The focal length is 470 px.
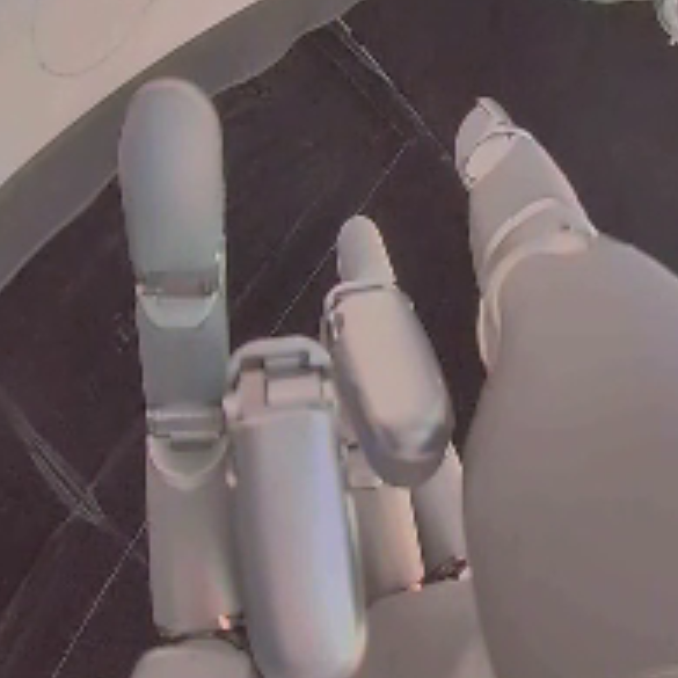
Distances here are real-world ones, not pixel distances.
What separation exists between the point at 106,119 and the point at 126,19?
5.2 cm

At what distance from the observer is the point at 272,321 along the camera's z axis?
2.645ft

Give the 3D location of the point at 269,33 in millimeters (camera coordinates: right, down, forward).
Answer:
(-61, -176, 324)

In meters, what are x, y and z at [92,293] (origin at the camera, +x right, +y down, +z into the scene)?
(-0.374, -0.047, 0.679)

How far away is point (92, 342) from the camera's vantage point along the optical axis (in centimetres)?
67.5

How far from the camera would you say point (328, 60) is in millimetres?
832

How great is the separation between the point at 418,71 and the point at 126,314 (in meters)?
0.67

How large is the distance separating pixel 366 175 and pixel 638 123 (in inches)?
23.24

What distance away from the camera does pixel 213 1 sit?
0.24m

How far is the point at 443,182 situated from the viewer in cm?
89.1

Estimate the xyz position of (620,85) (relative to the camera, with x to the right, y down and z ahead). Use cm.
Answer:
(56.6, -43.6, 79.2)

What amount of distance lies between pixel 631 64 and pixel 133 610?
47.64 inches

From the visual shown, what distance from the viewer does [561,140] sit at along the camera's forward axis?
0.88 metres

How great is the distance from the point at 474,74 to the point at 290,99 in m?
0.39

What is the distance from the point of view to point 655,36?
72.0 centimetres

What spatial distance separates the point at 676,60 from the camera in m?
0.72

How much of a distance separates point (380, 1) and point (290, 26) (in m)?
0.65

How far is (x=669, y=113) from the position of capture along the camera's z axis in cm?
77.1
